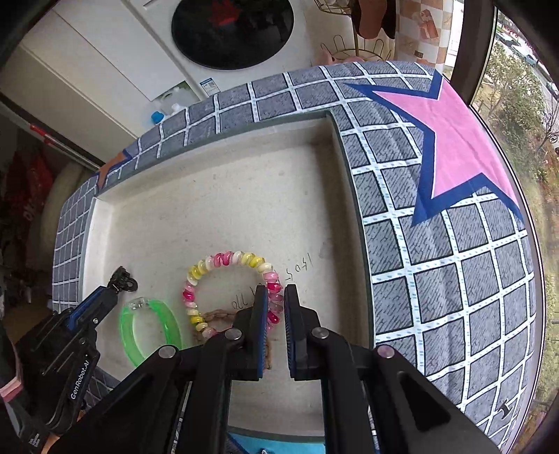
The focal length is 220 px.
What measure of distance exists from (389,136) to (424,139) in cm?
3.4

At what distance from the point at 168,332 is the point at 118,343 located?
10.8cm

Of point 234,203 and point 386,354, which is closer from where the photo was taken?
point 386,354

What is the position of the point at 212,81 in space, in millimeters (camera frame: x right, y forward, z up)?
(-293, 793, 750)

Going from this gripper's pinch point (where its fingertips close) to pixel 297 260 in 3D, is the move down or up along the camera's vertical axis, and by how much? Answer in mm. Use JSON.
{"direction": "up", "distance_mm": 22}

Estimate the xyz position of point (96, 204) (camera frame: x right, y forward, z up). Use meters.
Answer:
(-0.229, 0.206, 0.044)

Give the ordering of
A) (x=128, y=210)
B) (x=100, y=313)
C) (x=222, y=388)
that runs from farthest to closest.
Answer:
(x=128, y=210) > (x=100, y=313) > (x=222, y=388)

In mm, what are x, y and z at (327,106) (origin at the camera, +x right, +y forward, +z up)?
(50, 168, 122)

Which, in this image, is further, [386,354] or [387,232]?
[387,232]

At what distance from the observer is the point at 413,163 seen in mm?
133

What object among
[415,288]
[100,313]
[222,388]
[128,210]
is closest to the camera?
[222,388]

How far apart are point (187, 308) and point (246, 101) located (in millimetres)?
210

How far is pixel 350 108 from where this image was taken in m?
0.160

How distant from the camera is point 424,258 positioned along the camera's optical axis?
4.57 inches

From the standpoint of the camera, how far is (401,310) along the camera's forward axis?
11.3cm

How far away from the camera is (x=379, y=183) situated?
13.8cm

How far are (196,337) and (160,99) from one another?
1196mm

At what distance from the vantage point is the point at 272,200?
15.6cm

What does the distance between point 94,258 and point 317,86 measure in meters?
0.324

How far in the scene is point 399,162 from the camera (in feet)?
0.450

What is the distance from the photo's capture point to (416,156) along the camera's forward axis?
13.4 cm

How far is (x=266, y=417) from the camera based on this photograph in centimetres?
11.7

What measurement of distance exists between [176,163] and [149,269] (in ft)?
0.335

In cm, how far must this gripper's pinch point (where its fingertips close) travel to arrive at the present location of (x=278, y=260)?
2.6

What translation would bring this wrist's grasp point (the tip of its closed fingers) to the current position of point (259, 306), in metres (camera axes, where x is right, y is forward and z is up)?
(-0.008, -0.033, 0.005)

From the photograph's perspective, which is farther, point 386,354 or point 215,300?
point 215,300

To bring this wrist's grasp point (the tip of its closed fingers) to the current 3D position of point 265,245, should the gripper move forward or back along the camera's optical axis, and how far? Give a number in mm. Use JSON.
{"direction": "forward", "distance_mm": 20}
